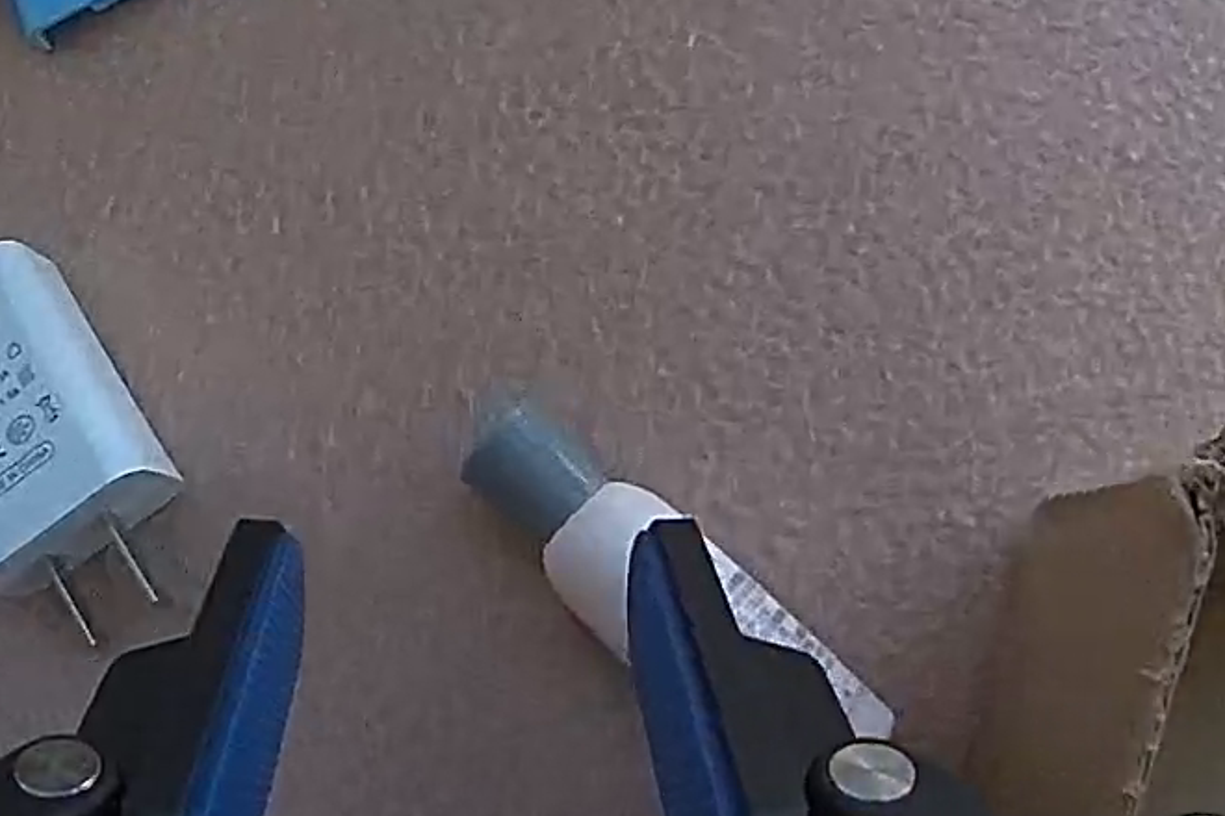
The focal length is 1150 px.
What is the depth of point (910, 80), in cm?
18.1
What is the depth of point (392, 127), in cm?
19.3
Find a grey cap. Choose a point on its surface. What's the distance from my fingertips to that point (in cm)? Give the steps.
Where the fingertips would meet: at (472, 570), depth ≈ 12.9 cm
Grey cap: at (522, 457), depth ≈ 15.9 cm
Forward = object depth - fingertip depth = 15.9 - 12.9 = 3.0 cm
Right of the fingertips ≈ 0.7 cm
Down from the fingertips ≈ -0.8 cm
Distance = sqrt(forward^2 + right^2 + down^2) = sqrt(3.0^2 + 0.7^2 + (-0.8)^2) = 3.2 cm
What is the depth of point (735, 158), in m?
0.182
